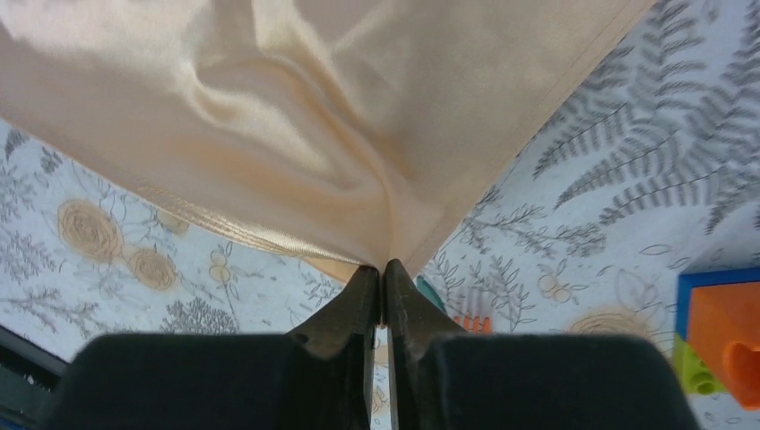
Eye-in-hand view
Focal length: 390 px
Measured from the fingertips, the cloth at pixel (312, 123) is seventy millimetres away.
The fingertips would draw level with the blue block at pixel (695, 282) after a forward move of eight millimetres.
For alignment with the blue block at pixel (695, 282), the direction of travel is right.
